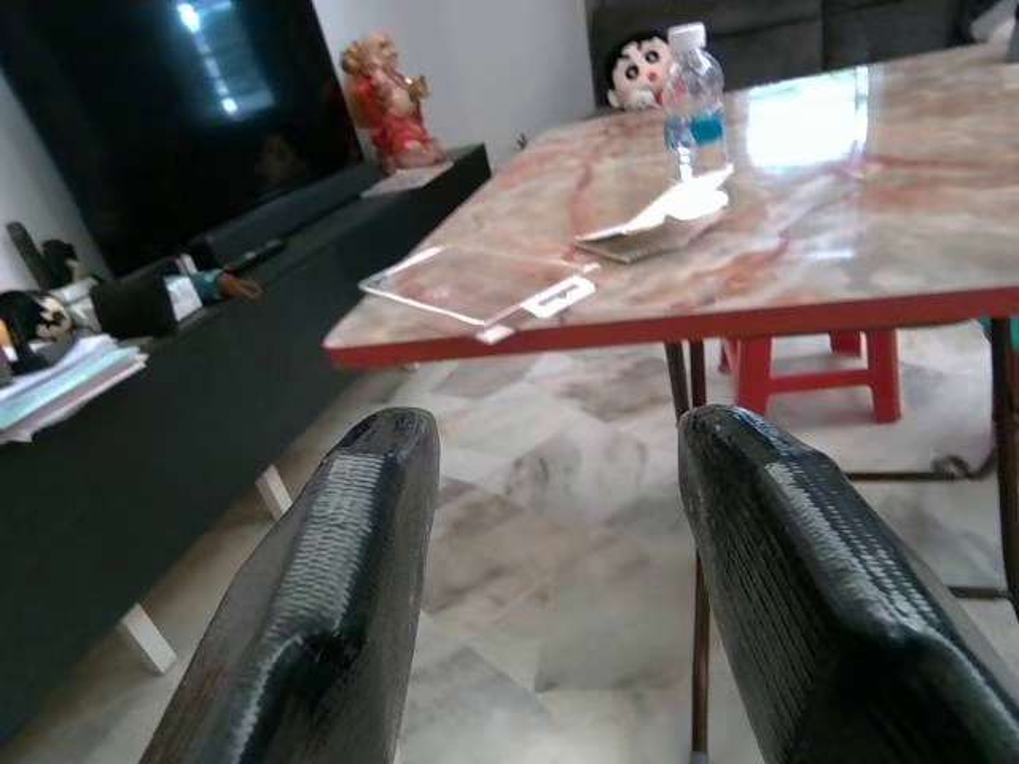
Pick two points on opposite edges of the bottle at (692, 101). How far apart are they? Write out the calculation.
Physical span: about 5.3 cm
Edges: (663, 103), (721, 100)
Span in pixels = sqrt((721 - 663)^2 + (103 - 100)^2) = 58 px
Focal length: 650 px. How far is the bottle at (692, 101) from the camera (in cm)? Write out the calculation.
Distance = focal length * physical span / span in pixels = 650 * 5.3 / 58 = 59.4 cm
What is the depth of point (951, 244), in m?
0.409
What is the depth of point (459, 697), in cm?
105.9
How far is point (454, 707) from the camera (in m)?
1.046
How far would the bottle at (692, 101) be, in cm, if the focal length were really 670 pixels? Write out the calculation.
Distance = focal length * physical span / span in pixels = 670 * 5.3 / 58 = 61.2 cm
